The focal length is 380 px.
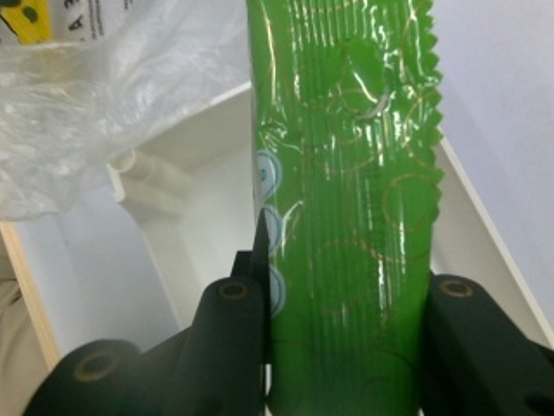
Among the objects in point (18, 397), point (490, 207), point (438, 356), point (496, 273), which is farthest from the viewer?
point (18, 397)

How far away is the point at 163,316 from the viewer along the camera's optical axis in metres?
0.30

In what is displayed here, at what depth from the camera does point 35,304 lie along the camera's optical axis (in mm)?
317

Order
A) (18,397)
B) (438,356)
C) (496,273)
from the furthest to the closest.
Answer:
(18,397) → (496,273) → (438,356)

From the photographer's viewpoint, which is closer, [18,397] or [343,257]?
[343,257]

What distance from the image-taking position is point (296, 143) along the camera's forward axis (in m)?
0.07

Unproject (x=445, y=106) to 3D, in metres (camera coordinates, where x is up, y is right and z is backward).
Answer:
(0.082, 0.137, -0.299)

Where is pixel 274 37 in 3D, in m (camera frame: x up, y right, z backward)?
(0.033, 0.000, -0.072)

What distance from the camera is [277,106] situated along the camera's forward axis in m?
0.07

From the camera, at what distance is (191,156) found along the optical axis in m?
0.28

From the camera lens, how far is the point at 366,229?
2.79 inches

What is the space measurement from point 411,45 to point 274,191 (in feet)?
0.13

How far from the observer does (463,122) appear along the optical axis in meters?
0.29

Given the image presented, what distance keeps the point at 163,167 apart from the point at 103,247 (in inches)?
3.80

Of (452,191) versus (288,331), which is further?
(452,191)

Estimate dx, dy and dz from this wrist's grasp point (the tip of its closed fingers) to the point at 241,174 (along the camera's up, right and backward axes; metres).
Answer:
(0.034, -0.041, -0.195)

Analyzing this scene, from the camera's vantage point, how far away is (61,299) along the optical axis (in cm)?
31.2

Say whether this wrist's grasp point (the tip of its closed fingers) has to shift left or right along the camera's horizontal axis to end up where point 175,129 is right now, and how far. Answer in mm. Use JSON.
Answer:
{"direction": "left", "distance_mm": 77}

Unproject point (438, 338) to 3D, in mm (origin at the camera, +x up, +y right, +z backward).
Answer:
(-23, 28, -65)

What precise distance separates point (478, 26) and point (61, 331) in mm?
425

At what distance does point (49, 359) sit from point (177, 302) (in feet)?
0.42

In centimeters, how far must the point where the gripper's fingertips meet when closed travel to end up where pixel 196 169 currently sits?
21.3

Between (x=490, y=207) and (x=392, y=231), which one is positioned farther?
(x=490, y=207)

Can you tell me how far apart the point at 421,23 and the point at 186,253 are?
262 mm

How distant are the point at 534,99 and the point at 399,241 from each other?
11.81 inches

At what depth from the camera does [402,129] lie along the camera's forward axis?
0.233 ft

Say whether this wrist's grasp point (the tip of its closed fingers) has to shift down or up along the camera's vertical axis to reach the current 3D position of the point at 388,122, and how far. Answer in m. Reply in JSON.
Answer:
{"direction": "up", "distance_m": 0.023}
